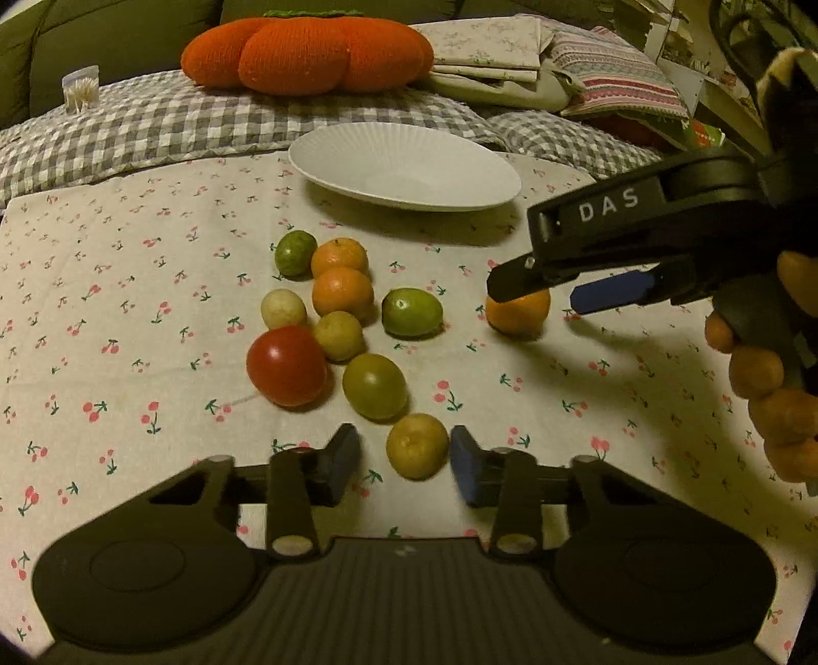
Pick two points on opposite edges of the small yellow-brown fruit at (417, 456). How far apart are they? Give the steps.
Actual size ≈ 2.9 cm
Edge pixels: (417, 413), (417, 481)
Size in pixels = 481 - 413 = 68 px
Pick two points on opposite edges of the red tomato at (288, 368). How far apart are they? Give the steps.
Actual size ≈ 3.6 cm
Edge pixels: (255, 387), (323, 350)
Size in pixels = √((323 - 255)² + (387 - 350)²) = 77 px
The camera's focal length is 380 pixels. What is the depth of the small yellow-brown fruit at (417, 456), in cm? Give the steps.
Depth = focal length · actual size / size in pixels = 380 · 2.9 / 68 = 16.2 cm
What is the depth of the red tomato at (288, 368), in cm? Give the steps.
Depth = focal length · actual size / size in pixels = 380 · 3.6 / 77 = 17.8 cm
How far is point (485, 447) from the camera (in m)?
0.175
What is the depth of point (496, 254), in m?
0.292
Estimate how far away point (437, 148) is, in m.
0.377
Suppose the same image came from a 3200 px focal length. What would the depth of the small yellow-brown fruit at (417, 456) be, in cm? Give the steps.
Depth = focal length · actual size / size in pixels = 3200 · 2.9 / 68 = 136.5 cm
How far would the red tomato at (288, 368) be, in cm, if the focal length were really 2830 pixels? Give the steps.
Depth = focal length · actual size / size in pixels = 2830 · 3.6 / 77 = 132.3 cm
